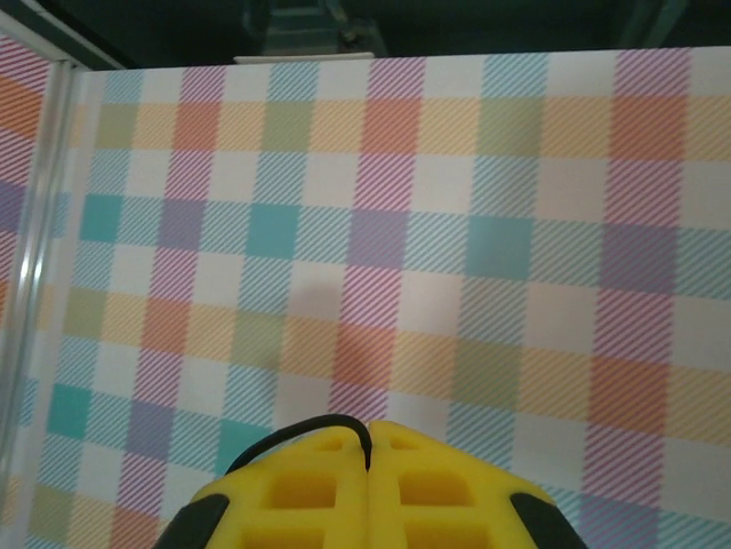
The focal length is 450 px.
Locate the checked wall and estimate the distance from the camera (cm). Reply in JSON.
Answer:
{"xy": [457, 230], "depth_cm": 64.8}

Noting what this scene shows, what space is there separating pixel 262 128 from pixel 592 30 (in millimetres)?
2919

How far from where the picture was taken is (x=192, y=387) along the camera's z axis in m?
0.730

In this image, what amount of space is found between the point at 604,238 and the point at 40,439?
98.5 cm

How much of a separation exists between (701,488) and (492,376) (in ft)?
0.884

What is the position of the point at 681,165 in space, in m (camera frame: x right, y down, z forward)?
(0.419, -0.145, 0.580)

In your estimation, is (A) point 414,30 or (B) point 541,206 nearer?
(B) point 541,206

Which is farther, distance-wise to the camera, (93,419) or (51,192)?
(51,192)

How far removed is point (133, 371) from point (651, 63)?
920 millimetres

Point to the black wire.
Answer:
[290,436]

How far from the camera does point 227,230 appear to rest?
0.746 m

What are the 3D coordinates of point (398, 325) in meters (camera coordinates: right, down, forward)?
(0.055, 0.072, 0.654)

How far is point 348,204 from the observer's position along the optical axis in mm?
695

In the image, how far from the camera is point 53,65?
0.831 m

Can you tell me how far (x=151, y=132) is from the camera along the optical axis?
2.654 feet

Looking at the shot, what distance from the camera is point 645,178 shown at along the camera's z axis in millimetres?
590

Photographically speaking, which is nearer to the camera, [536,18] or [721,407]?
[721,407]

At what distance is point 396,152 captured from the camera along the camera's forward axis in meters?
0.685

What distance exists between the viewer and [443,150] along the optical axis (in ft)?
2.185
